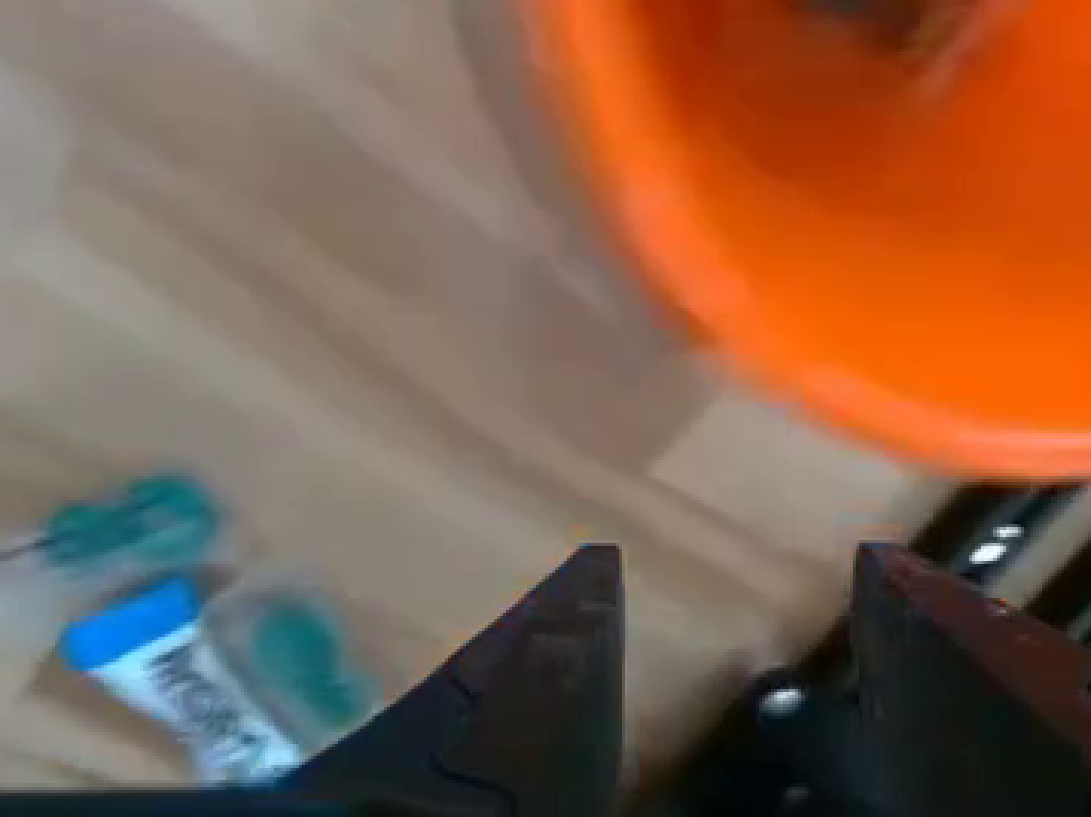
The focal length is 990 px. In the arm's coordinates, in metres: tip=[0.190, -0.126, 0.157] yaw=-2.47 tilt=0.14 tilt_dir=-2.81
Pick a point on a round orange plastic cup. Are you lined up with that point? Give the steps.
Round orange plastic cup: pixel (1062, 257)
Spot straight below the gripper: (618, 236)
Gap right in the picture ≈ 0.080 m
Gap up in the picture ≈ 0.013 m (measured in the arm's xy plane; from this camera angle, the point appears below the landing spot)
Picture right, in the arm's axes = (cos(yaw), sin(yaw)) = (cos(-2.47), sin(-2.47)) = (-0.783, -0.622)
Picture up, in the arm's axes = (-sin(yaw), cos(yaw)) = (0.622, -0.783)
Move = gap right × picture right + gap up × picture up = 0.080 × (-0.783, -0.622) + 0.013 × (0.622, -0.783) = (-0.055, -0.060) m
New position = tip + move = (0.190, -0.126) + (-0.055, -0.060) = (0.135, -0.186) m
Distance to move = √((-0.055)² + (-0.060)²) = 0.081 m
Lined up (within 0.02 m)? 0.081 ≥ 0.02, so no
